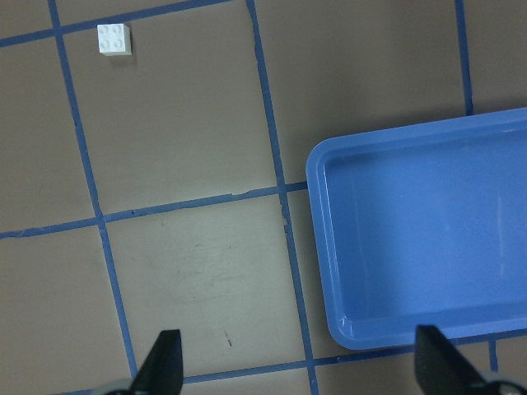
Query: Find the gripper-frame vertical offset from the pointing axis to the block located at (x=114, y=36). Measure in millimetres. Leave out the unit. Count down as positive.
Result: -216
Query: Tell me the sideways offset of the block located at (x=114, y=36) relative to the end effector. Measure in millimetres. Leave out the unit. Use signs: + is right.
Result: -195
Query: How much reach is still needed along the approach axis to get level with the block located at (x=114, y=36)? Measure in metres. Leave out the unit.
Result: 0.316
